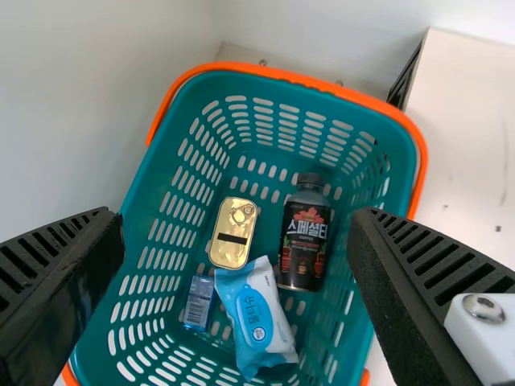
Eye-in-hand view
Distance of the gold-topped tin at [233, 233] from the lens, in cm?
About 44.7 centimetres.

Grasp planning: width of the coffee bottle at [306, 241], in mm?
About 62 millimetres.

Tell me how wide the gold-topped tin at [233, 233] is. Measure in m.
About 0.057 metres.

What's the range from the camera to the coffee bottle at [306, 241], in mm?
About 418 millimetres.

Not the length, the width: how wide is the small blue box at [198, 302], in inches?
About 1.4 inches.

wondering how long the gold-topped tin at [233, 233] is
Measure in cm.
About 10.1 centimetres.

